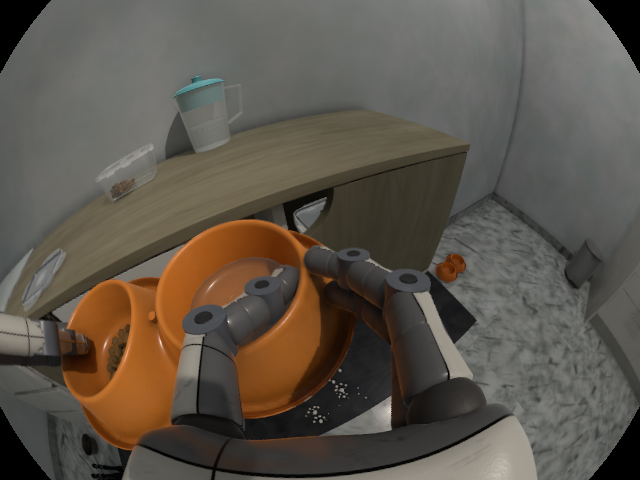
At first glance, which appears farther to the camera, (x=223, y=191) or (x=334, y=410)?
(x=334, y=410)

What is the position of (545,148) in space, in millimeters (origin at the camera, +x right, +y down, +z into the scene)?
(1910, -775, 999)

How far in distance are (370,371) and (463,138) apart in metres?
1.264

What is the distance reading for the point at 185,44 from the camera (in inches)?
11.46

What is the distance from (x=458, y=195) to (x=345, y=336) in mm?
1586

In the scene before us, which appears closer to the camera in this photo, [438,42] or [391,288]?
[391,288]

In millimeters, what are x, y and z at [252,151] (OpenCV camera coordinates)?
(-122, -159, 356)

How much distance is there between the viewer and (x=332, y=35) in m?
0.426

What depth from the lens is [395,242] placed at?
431 millimetres

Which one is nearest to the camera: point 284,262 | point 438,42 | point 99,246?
point 284,262

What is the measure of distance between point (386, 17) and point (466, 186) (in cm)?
128.0

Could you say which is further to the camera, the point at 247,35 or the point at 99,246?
the point at 247,35

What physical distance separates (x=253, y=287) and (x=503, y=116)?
1997mm

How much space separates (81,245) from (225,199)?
30.2cm

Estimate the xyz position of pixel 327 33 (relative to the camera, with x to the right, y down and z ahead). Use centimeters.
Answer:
(2.1, -58.5, 41.8)

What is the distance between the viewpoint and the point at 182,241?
8.35 inches

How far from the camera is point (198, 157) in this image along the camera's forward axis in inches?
15.22

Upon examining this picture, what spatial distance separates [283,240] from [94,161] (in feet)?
2.082

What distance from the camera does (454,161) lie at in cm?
36.9

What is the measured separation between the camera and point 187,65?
13.01 inches

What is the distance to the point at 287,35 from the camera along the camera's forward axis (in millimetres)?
386

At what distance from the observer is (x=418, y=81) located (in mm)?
635

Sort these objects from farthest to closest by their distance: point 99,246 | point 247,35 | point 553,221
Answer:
point 553,221
point 247,35
point 99,246
